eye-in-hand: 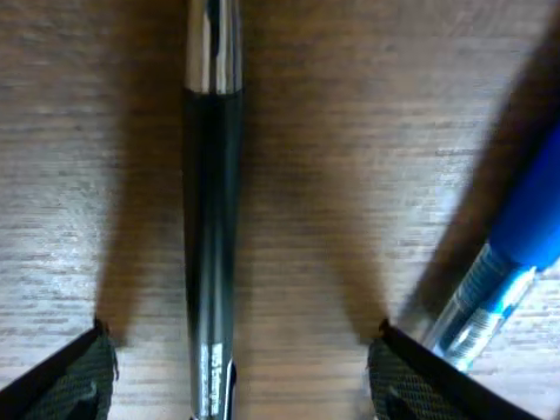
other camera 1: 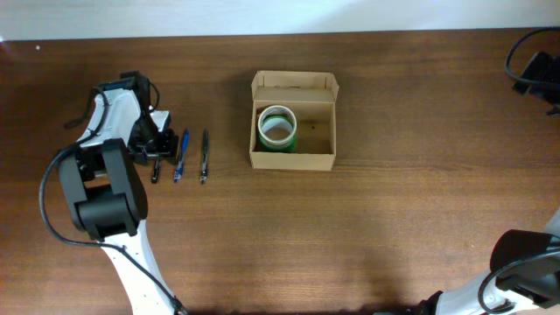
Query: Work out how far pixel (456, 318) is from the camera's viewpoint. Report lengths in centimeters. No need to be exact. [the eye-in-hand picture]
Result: 9 cm.
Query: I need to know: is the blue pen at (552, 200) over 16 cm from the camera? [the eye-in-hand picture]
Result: No.
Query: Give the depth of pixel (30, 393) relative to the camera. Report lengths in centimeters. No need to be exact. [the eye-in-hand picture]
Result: 6 cm.
